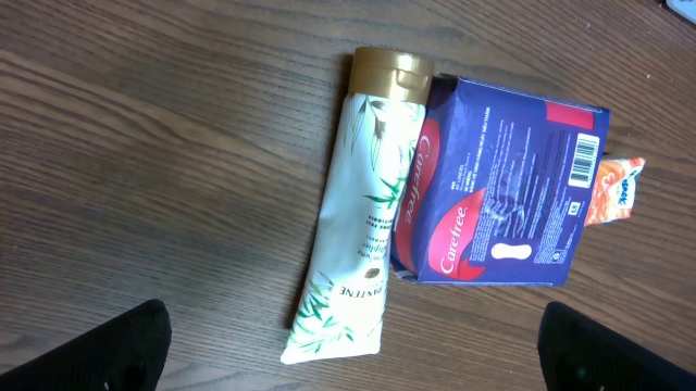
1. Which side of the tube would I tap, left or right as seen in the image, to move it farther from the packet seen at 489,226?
right
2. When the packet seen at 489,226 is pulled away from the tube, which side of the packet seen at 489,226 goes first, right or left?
right
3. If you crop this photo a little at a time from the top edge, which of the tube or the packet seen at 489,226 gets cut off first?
the packet
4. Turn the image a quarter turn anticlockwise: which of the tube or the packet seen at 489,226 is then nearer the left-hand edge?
the packet
